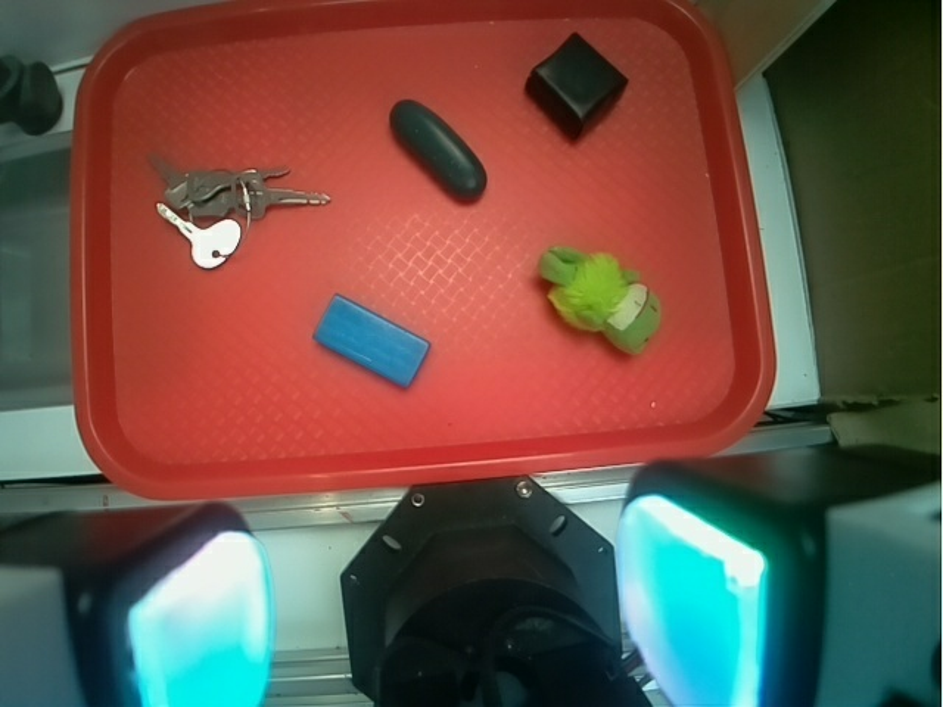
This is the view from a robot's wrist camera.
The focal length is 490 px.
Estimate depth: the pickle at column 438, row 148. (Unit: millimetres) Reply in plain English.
From the viewpoint of this photo, the pickle at column 438, row 148 is 289mm away.
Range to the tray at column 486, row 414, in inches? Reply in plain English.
The range from the camera to the tray at column 486, row 414 is 11.6in.
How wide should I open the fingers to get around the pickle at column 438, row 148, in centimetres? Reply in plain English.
The estimated width of the pickle at column 438, row 148 is 2.8cm.
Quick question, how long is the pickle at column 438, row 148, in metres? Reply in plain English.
The longest side of the pickle at column 438, row 148 is approximately 0.076m.
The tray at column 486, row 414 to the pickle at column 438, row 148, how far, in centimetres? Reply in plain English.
Going straight from the tray at column 486, row 414 to the pickle at column 438, row 148 covers 16.3cm.
